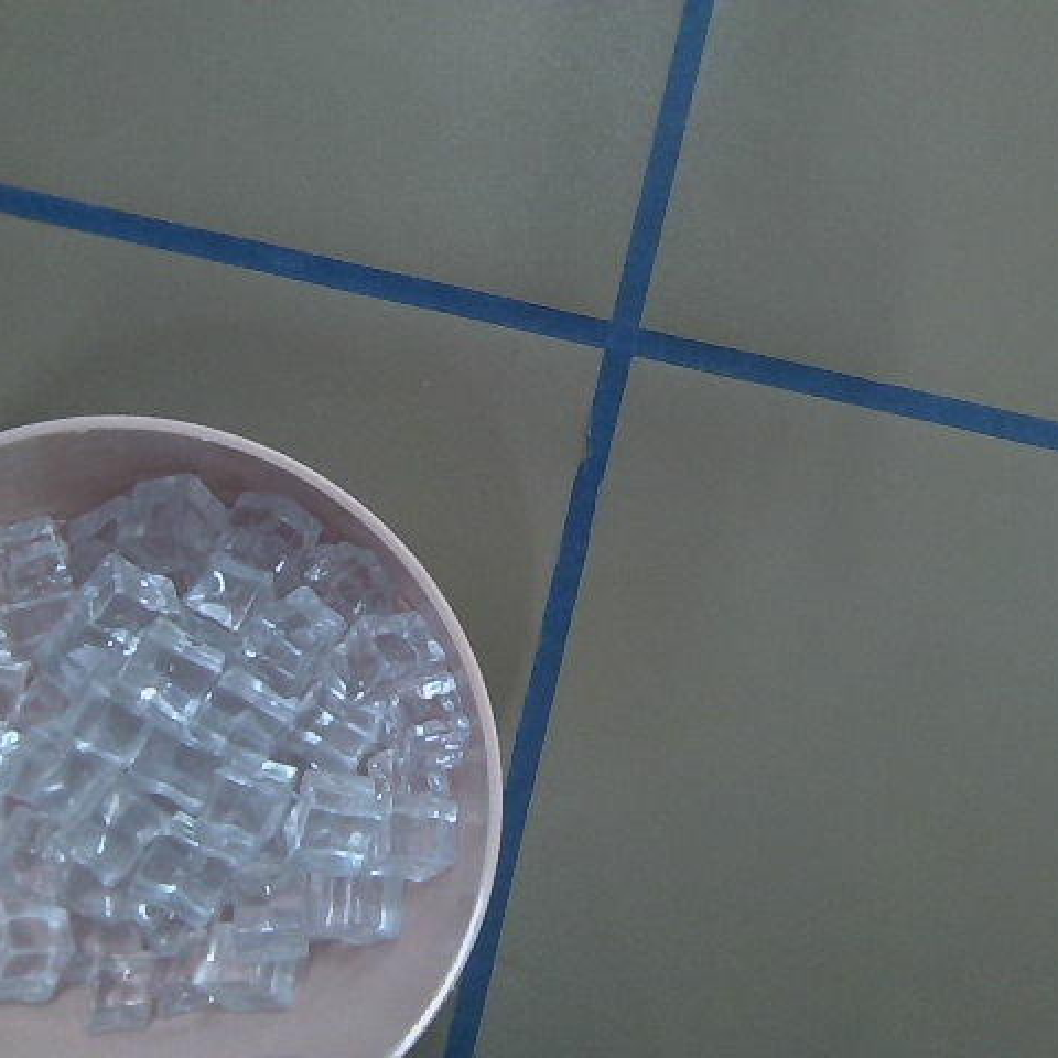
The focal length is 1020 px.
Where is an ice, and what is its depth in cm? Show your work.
Position in the image: (27, 942)
Opposite edges: (28, 902), (28, 1001)
Size in the image = 1001 - 902 = 99 px
Physical size ≈ 3.0 cm
Distance = focal length * physical size / size in the image = 1020 * 3.0 / 99 = 30.9 cm
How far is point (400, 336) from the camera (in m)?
0.361
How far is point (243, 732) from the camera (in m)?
0.307
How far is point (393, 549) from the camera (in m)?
0.269
